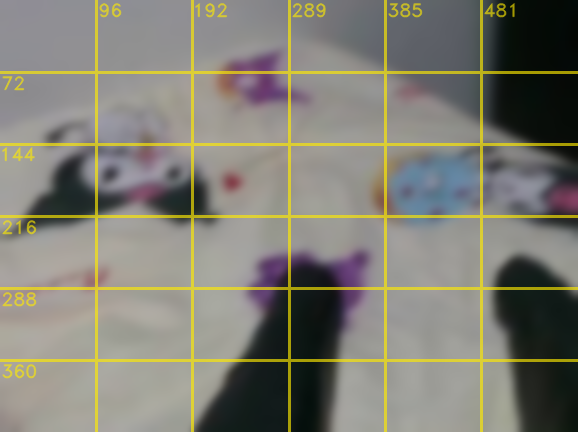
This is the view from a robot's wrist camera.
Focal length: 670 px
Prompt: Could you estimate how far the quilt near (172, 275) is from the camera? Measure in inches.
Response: approx. 24.8 inches

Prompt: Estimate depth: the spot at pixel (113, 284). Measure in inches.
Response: approx. 24.5 inches

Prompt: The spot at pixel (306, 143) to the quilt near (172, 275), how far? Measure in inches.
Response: approx. 10.2 inches

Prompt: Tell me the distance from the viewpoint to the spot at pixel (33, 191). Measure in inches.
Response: approx. 29.7 inches

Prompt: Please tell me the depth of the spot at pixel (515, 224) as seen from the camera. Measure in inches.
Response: approx. 25.2 inches

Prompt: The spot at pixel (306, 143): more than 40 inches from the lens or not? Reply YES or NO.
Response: NO

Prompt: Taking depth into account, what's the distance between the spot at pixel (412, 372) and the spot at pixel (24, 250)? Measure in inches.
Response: approx. 15.7 inches

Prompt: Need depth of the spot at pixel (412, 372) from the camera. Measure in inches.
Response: approx. 20.3 inches

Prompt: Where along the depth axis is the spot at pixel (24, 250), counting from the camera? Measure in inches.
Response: approx. 26.9 inches

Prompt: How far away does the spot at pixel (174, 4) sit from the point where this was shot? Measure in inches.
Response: approx. 35.2 inches

